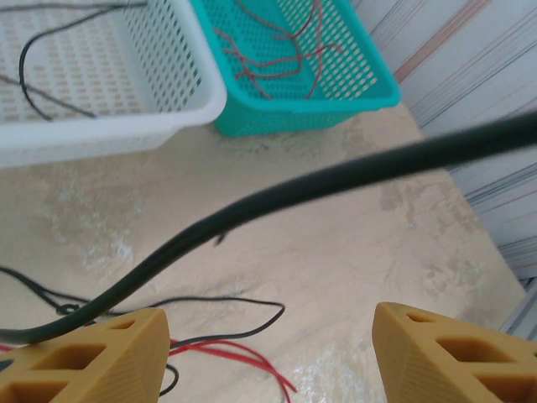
<question>Can you tell me the distance from the gripper's fingers to the teal basket @ column 357, row 84, in metres? Leave out the unit.</question>
<answer>0.447</answer>
<question>Can you tell me the distance from the gripper's fingers to the white basket @ column 138, row 67, in metres? Leave out the unit.</question>
<answer>0.370</answer>
